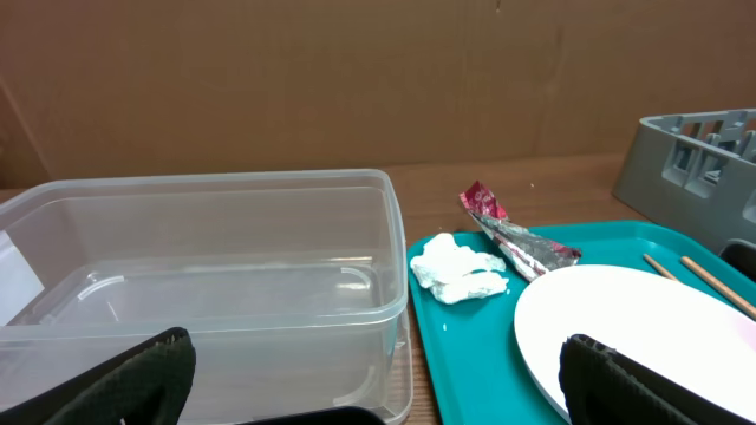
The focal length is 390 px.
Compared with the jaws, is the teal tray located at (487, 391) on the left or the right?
right
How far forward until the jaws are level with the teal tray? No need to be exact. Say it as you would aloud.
twelve centimetres
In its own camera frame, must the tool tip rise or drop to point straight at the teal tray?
down
